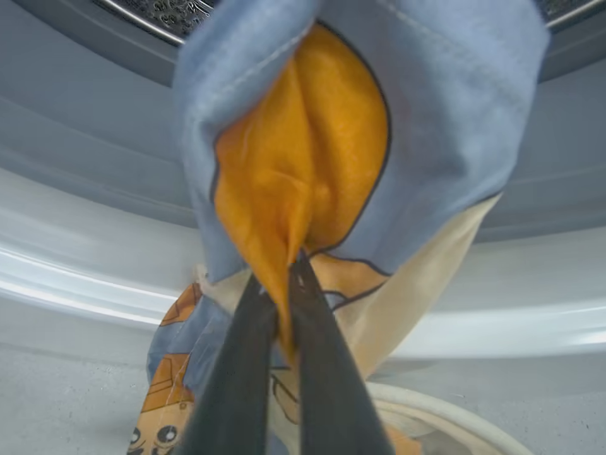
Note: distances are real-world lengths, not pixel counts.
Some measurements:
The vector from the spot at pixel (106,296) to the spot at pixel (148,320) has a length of 2.6cm.
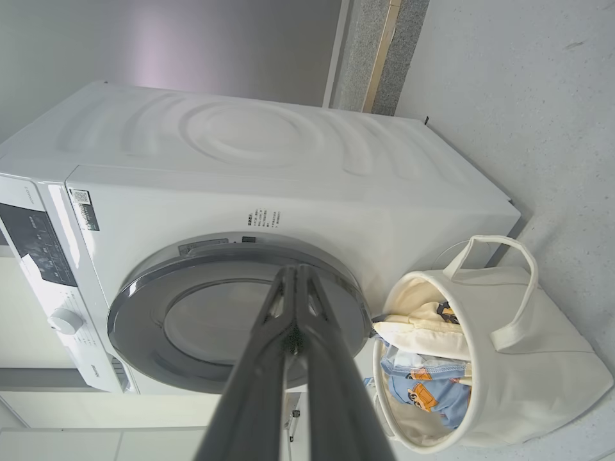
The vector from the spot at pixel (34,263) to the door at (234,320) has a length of 34.8cm.
